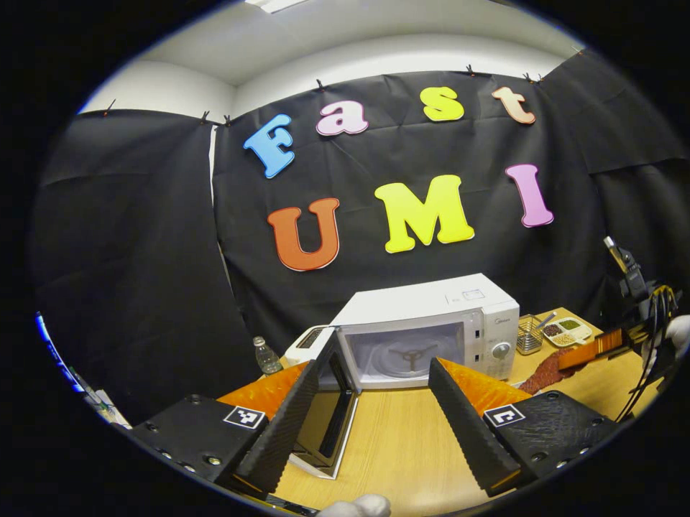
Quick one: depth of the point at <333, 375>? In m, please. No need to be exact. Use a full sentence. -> The distance between the lens and the point at <333, 375> is 0.44 meters.
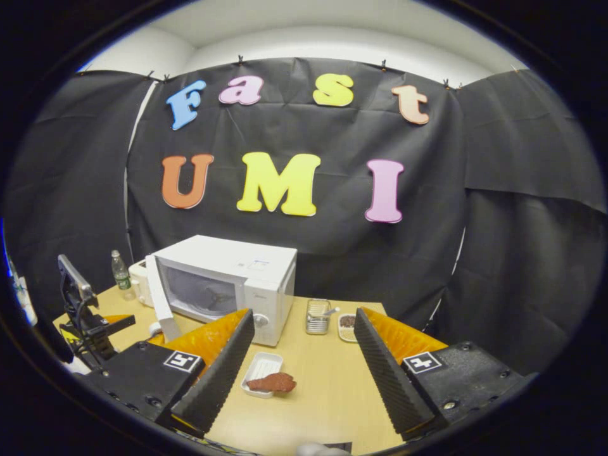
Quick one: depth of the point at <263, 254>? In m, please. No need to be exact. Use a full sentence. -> The distance between the lens and the point at <263, 254> is 0.65 meters.
